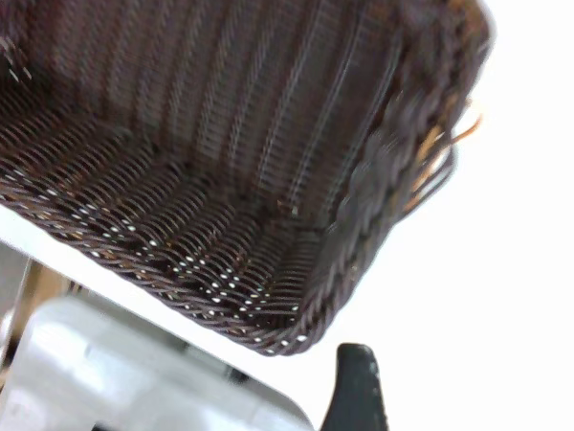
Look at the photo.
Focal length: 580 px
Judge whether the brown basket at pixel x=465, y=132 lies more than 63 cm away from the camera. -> no
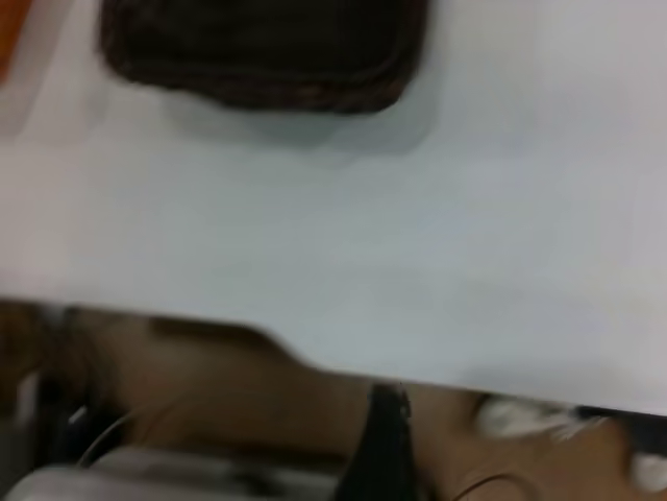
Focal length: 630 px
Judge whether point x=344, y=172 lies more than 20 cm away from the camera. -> yes
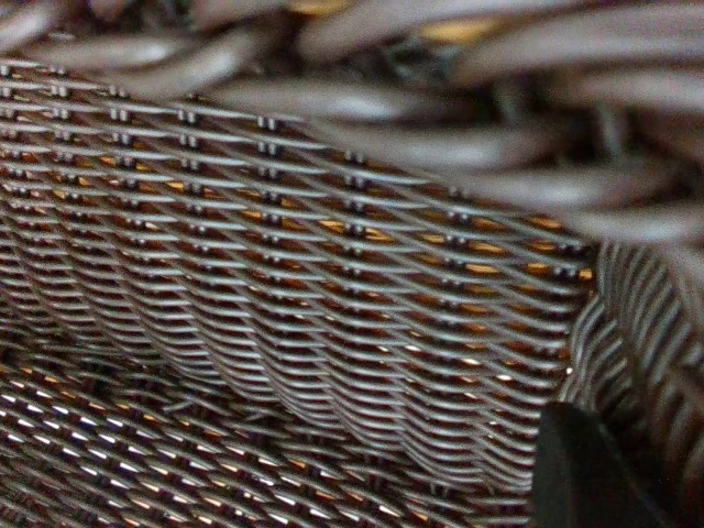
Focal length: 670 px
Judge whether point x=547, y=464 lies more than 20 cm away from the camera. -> no
